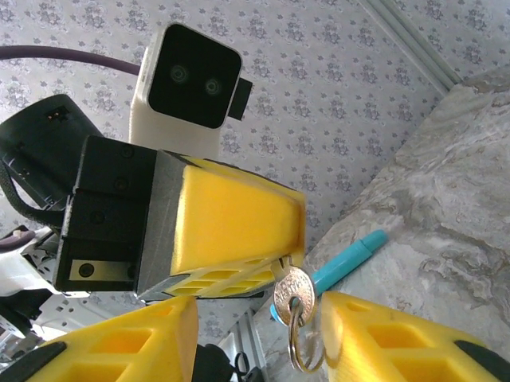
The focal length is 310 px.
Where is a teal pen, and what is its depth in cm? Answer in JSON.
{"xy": [344, 263], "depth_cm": 49.0}
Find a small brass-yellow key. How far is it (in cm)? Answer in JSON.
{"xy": [293, 294], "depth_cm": 8.5}
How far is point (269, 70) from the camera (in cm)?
66.7
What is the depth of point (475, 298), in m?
0.310
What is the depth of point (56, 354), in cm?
6.1
